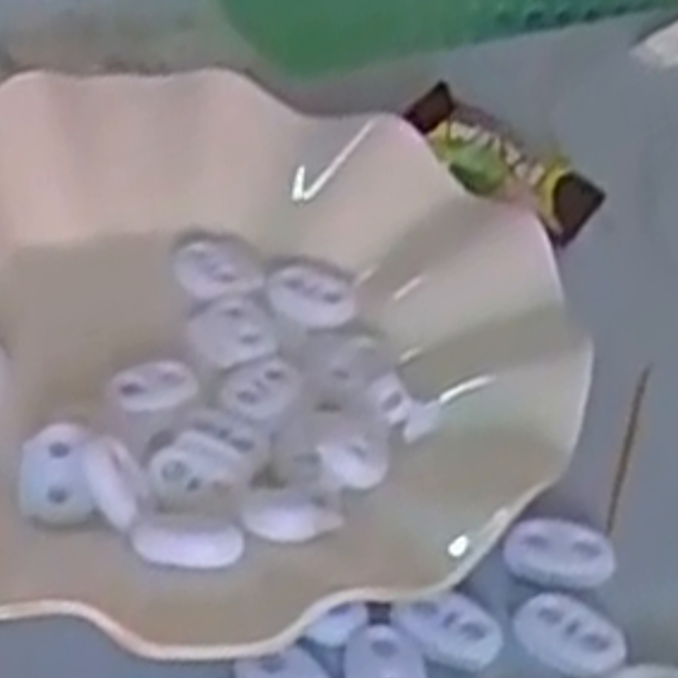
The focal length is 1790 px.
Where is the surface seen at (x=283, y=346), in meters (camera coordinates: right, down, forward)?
(-0.013, 0.002, 0.405)

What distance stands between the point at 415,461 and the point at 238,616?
5.9cm

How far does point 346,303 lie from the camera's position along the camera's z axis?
1.361ft

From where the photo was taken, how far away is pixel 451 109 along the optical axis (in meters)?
0.475

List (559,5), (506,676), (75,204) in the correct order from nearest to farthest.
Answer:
1. (506,676)
2. (75,204)
3. (559,5)

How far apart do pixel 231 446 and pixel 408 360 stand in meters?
0.050

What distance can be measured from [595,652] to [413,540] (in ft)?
0.133

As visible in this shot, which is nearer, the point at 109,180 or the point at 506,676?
the point at 506,676

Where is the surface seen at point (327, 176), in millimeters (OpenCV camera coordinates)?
(-3, -40, 443)

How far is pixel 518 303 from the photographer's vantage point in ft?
1.331

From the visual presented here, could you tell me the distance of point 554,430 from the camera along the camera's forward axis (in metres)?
0.372

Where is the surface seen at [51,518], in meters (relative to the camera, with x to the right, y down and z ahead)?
(-0.058, 0.036, 0.357)

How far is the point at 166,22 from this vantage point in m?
0.624

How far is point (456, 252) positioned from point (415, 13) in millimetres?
168

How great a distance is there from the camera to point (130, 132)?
0.436m

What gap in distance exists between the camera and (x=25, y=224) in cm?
42.2

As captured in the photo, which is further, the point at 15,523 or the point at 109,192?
the point at 109,192

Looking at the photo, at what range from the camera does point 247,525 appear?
34.9 centimetres

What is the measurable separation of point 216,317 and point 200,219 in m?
0.034

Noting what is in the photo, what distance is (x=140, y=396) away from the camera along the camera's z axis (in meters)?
0.383

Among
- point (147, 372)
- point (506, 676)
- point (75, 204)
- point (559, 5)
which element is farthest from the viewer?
point (559, 5)

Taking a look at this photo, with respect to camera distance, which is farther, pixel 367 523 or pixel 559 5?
pixel 559 5

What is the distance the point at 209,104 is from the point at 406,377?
9.4 cm
